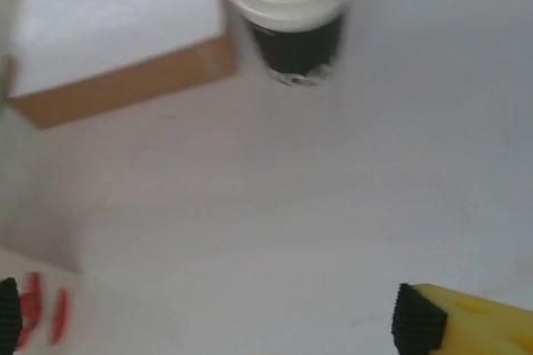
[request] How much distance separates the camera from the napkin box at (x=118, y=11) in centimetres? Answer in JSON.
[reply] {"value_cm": 42}
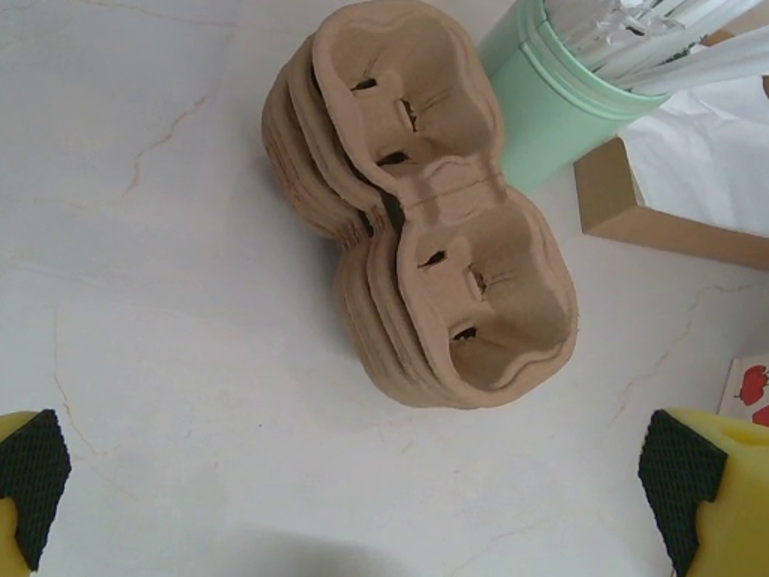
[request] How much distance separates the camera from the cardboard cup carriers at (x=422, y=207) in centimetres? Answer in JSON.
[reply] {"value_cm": 29}
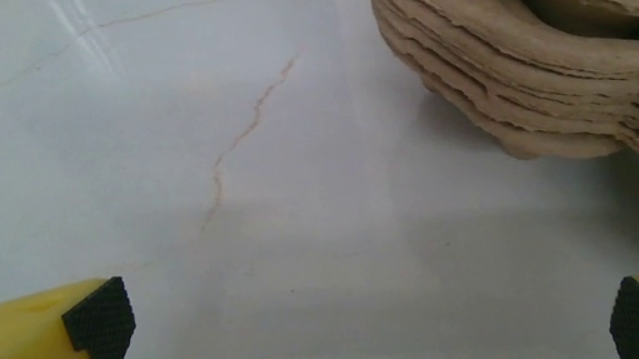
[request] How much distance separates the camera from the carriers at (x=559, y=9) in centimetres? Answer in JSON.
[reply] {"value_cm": 11}
